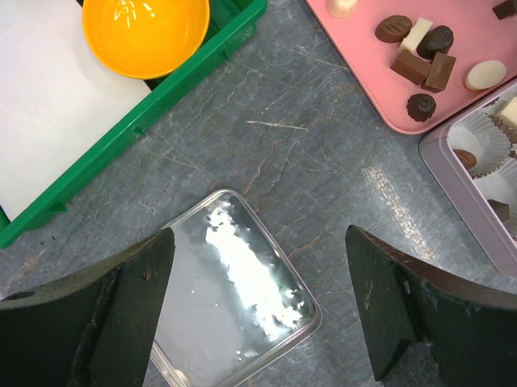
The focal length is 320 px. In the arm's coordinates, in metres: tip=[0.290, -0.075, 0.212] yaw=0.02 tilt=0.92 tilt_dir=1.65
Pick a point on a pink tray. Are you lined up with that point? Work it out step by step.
Pink tray: at (483, 38)
Going straight down, the gripper lands at: (277, 218)
Error right in the image ≈ 0.221 m
Error up in the image ≈ 0.190 m
Image right, in the arm's axes = (cos(yaw), sin(yaw)) = (cos(0.02), sin(0.02)) = (1.000, 0.020)
Image up, in the arm's axes = (-sin(yaw), cos(yaw)) = (-0.020, 1.000)
Move = error right * image right + error up * image up = 0.221 * (1.000, 0.020) + 0.190 * (-0.020, 1.000) = (0.217, 0.194) m
Goal = tip + move = (0.290, -0.075) + (0.217, 0.194) = (0.507, 0.119) m
Length of the move = sqrt(0.217^2 + 0.194^2) = 0.291 m
Lined up (within 0.02 m)? 0.291 >= 0.02, so no
